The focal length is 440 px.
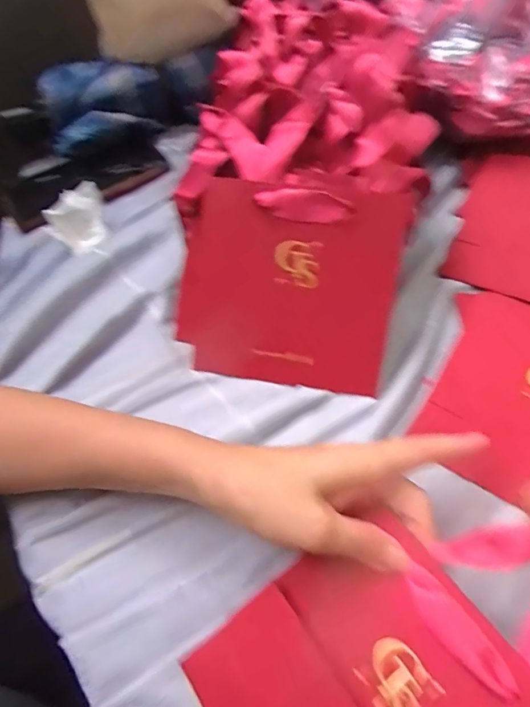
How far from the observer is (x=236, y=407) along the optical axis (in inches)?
12.41

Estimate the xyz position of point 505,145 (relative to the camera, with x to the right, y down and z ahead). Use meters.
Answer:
(0.240, -0.208, 0.439)

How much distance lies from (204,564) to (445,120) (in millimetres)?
435

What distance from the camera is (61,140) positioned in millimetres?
465

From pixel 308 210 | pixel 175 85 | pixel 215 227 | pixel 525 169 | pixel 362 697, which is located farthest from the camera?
pixel 175 85

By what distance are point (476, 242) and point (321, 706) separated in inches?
14.01

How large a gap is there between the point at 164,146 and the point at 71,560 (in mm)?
408

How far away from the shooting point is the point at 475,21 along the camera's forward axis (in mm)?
392

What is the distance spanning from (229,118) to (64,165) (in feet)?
0.763

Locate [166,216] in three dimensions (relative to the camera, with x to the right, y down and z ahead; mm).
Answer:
(-94, -131, 419)

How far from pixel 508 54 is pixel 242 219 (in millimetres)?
291

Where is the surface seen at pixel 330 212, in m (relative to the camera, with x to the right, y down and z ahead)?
(0.043, -0.093, 0.290)

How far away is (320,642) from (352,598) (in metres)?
0.026

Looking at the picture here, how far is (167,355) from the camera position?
343 millimetres

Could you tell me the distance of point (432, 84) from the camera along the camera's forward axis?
0.394m

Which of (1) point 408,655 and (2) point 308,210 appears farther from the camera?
(2) point 308,210

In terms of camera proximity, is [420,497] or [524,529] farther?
[420,497]

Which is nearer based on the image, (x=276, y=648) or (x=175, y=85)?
(x=276, y=648)

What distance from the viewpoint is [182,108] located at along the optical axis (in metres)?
0.492

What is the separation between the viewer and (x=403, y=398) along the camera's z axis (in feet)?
1.016

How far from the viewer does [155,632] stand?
244mm

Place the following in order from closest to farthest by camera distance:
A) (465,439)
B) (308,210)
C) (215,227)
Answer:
(465,439) → (308,210) → (215,227)

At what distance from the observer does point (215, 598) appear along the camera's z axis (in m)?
0.253
